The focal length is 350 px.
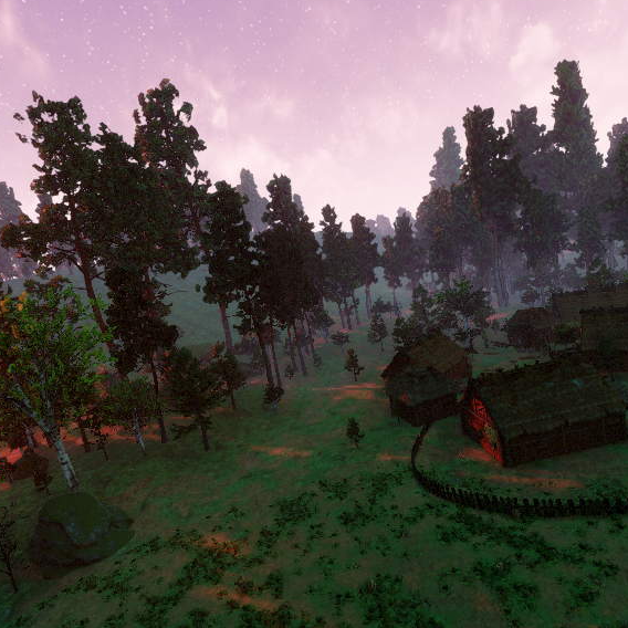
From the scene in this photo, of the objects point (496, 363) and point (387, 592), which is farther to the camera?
point (496, 363)

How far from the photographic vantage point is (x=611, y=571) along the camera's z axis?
18.4 meters

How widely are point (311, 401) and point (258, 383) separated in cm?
1431

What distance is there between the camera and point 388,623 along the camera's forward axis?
19285mm

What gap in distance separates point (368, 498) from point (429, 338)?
3341 centimetres

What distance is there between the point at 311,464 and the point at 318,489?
504cm

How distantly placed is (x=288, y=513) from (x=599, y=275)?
83.8m

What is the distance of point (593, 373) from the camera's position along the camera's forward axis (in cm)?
3642

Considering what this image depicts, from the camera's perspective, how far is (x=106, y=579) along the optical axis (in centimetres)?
2643

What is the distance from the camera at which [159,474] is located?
40846 mm

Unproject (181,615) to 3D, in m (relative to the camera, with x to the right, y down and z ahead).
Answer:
(-8.65, 19.77, 22.07)

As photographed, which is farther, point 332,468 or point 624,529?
point 332,468

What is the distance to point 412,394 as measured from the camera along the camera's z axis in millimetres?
43619

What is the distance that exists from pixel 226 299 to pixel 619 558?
5424 cm

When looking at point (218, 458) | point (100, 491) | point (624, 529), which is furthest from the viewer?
point (218, 458)

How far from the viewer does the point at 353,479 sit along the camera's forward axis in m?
34.9

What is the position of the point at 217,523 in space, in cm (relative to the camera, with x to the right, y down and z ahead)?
(-900, 1953, 3176)

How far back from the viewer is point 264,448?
45.8 meters

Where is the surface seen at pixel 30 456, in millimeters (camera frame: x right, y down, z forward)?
(-37956, 19130, 45534)

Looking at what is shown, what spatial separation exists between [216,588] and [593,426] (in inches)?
1433

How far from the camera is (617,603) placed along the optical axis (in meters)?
17.0

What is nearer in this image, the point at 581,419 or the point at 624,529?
the point at 624,529

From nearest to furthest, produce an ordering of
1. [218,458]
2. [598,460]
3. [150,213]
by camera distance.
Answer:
[598,460], [218,458], [150,213]
